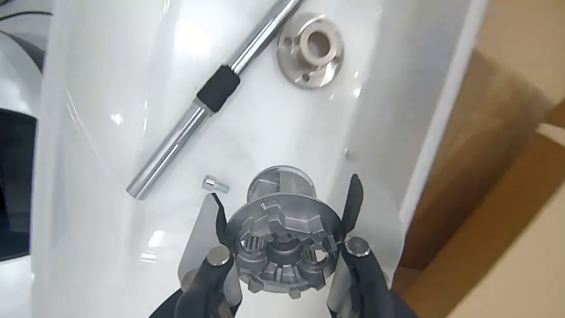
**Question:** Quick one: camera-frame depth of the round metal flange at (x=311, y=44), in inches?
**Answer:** Roughly 7.7 in.

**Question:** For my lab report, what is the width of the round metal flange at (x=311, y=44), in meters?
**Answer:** Roughly 0.057 m.

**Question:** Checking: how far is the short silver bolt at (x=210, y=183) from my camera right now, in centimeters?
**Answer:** Roughly 21.4 cm.

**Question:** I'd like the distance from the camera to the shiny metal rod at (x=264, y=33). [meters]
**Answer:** Roughly 0.191 m.

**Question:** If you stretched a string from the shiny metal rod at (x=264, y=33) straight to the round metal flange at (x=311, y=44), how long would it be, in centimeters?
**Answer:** Roughly 3.9 cm.

